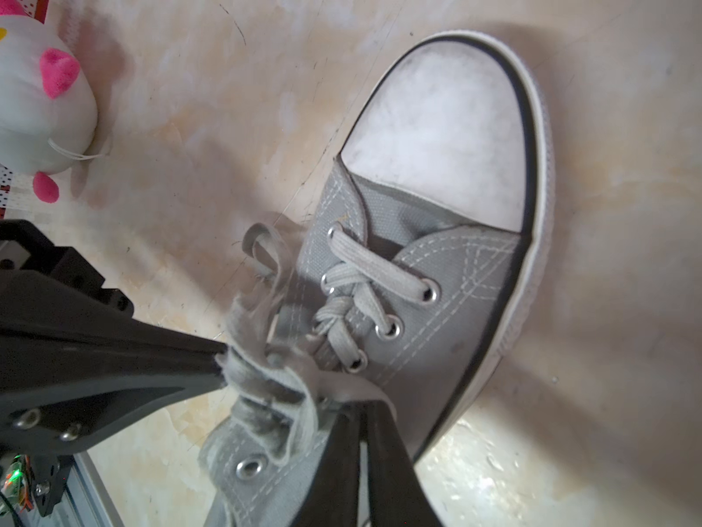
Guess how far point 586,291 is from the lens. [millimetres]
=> 105 mm
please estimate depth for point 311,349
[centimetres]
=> 10.4 cm
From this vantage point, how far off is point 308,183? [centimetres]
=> 16.8 cm
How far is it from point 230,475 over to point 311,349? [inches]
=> 1.9 in
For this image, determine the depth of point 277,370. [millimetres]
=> 94 mm
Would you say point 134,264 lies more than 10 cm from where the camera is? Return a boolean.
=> True
